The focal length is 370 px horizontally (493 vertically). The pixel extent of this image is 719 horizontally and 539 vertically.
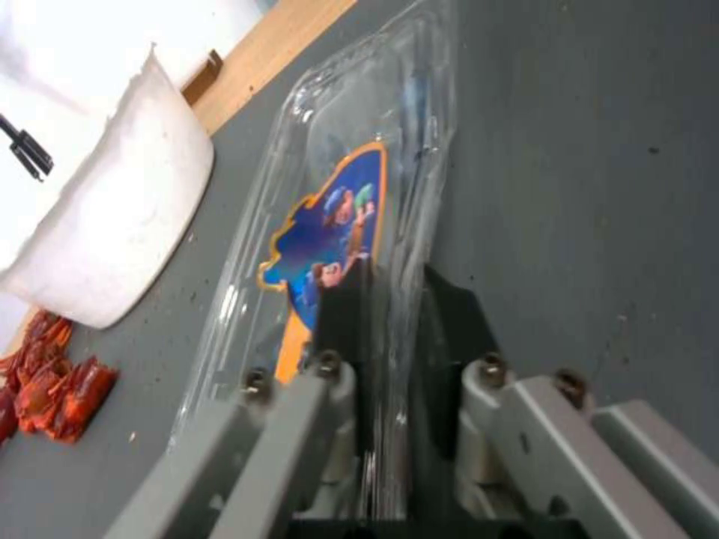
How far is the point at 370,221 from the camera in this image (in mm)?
154

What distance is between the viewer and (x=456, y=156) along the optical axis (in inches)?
6.43

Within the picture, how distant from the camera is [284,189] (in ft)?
0.810

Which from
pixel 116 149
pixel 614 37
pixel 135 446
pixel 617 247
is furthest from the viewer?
pixel 116 149

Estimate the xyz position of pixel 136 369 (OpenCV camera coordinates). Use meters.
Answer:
(-0.168, 0.053, 0.270)

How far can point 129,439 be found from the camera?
23.1 cm

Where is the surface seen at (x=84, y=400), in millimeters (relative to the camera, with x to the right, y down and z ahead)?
(-204, 69, 266)

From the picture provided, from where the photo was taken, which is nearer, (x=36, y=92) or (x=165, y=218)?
(x=165, y=218)

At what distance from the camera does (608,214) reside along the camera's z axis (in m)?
0.111

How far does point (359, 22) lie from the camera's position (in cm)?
30.3

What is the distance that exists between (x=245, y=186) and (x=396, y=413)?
222 millimetres

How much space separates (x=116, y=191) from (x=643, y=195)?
1.065ft

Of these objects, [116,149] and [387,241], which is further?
[116,149]

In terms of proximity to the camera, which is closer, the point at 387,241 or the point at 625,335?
the point at 625,335

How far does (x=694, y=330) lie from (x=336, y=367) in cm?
8.6

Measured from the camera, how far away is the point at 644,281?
98mm

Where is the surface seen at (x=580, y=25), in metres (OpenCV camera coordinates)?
(0.092, -0.079, 0.152)

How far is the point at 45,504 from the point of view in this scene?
26.5 centimetres

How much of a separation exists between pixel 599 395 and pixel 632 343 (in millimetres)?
13

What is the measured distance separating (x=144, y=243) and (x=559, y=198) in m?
0.310

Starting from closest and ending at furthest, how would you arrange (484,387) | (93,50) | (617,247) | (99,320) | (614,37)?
(484,387), (617,247), (614,37), (99,320), (93,50)

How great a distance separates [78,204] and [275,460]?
0.930 ft

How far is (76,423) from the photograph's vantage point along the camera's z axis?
26.8cm
